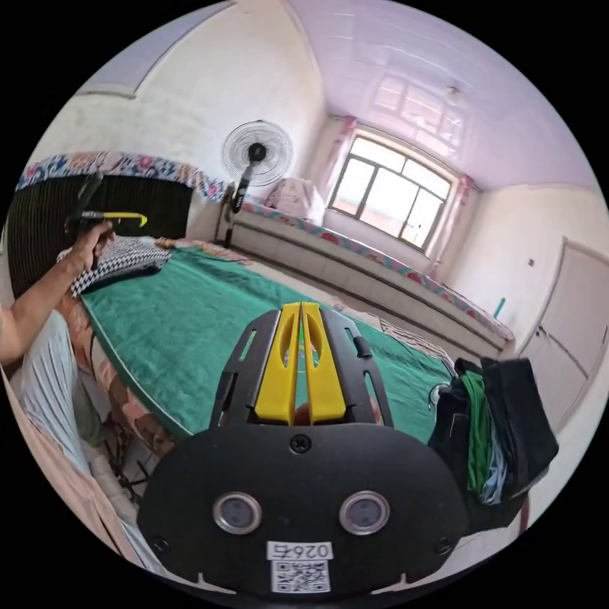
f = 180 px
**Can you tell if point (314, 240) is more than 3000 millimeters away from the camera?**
No.

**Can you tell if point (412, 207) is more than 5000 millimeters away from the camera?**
No.

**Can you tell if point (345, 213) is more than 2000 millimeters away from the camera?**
Yes.

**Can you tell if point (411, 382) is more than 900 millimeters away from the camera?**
No.

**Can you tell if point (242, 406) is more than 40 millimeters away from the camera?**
Yes.

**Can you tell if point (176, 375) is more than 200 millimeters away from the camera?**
Yes.

